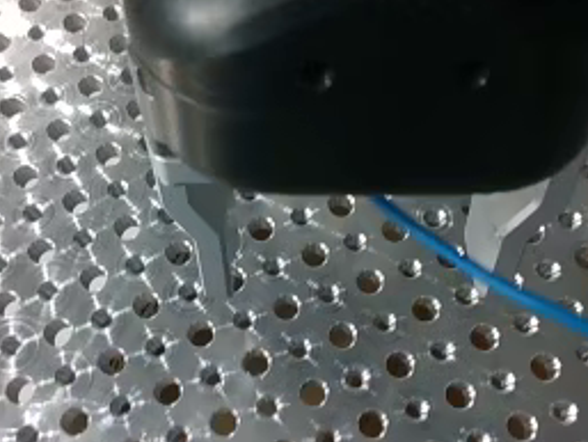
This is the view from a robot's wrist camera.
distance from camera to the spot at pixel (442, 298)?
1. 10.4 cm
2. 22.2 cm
2
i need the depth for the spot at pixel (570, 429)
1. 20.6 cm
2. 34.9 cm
1
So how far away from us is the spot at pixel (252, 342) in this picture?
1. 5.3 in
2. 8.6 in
2
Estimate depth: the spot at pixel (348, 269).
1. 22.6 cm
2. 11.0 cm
1
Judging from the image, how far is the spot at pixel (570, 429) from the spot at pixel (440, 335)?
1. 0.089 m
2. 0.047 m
2
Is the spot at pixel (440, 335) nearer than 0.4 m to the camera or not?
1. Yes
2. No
1
